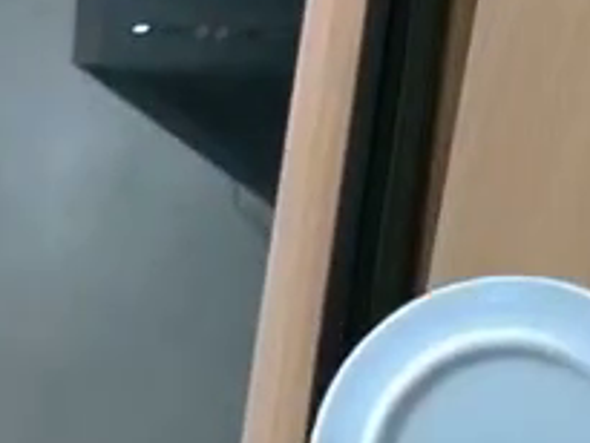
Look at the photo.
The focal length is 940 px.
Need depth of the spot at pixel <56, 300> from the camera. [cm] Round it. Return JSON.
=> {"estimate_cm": 124}
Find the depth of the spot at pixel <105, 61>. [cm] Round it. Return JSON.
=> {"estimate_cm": 66}
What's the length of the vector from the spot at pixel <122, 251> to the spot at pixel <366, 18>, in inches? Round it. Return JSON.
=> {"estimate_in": 40}
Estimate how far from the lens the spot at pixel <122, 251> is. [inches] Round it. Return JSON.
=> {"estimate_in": 48}
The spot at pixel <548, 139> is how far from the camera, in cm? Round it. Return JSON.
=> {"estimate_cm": 21}
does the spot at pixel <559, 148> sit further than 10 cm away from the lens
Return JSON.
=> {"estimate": true}
